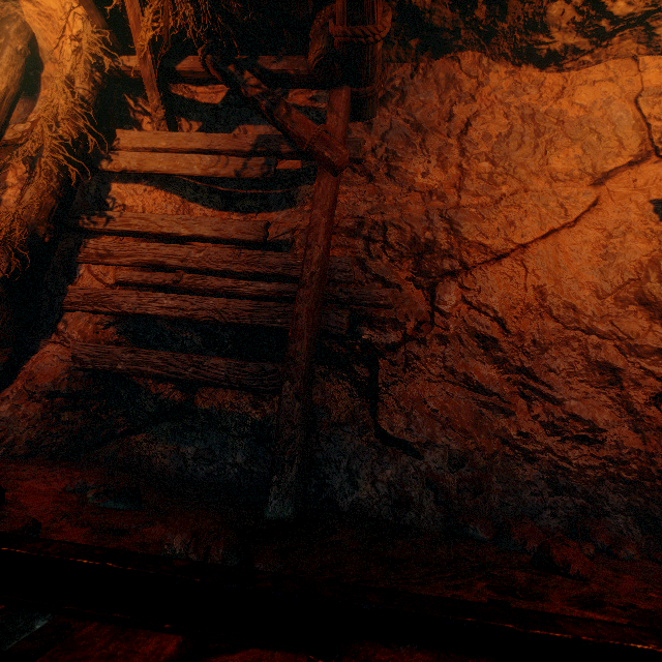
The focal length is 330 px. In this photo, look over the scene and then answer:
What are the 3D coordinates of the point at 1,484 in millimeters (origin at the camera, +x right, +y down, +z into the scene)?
(-1956, 912, 1965)

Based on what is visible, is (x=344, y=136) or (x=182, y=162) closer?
(x=344, y=136)

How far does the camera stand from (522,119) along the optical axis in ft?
11.5

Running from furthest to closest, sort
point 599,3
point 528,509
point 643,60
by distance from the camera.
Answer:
1. point 643,60
2. point 599,3
3. point 528,509

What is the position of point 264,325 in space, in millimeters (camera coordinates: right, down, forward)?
(-578, -49, 2865)

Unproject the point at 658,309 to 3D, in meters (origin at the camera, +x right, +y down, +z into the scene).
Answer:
(2.81, -0.18, 2.85)

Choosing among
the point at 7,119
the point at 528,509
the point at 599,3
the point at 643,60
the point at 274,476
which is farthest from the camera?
the point at 7,119

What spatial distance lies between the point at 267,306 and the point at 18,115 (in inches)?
161

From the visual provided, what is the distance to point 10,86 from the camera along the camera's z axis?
3.59 metres

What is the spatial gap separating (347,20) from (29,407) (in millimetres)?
3986

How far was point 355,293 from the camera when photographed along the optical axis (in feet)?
9.45

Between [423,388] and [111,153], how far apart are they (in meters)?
3.95

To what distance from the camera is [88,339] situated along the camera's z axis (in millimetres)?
2996

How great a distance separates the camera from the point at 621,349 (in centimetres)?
291

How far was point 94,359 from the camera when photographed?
9.49 feet

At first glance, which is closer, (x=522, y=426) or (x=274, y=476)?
(x=274, y=476)

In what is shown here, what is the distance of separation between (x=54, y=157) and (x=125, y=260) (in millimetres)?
1143

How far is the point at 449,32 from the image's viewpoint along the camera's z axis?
3371 mm

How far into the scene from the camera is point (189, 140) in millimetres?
3430

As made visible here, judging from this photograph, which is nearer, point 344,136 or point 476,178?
point 344,136

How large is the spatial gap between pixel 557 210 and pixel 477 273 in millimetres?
1158

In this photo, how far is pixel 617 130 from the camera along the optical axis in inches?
131

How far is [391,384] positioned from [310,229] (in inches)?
58.8
